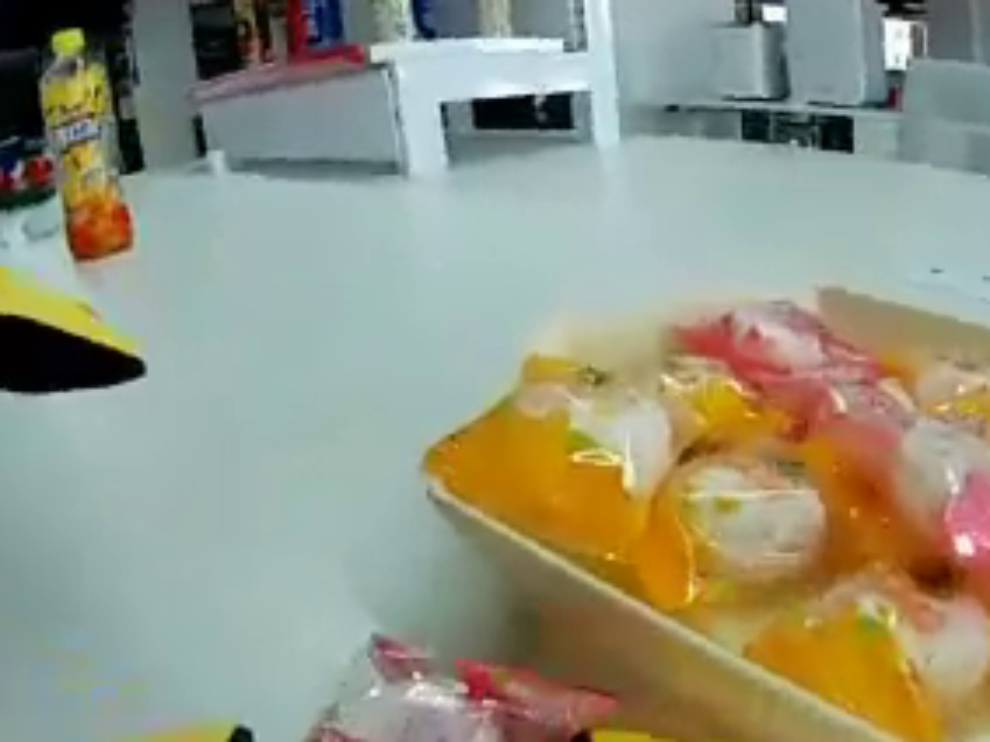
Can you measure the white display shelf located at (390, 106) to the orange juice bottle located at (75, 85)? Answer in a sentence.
The Euclidean distance from the white display shelf located at (390, 106) to the orange juice bottle located at (75, 85) measures 40.4 centimetres.
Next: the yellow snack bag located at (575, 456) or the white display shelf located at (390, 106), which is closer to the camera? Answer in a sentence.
Comparing the yellow snack bag located at (575, 456) and the white display shelf located at (390, 106), the smaller distance from the camera belongs to the yellow snack bag.
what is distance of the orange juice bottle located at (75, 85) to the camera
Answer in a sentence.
Judging by eye, the orange juice bottle located at (75, 85) is 57.8 centimetres from the camera.
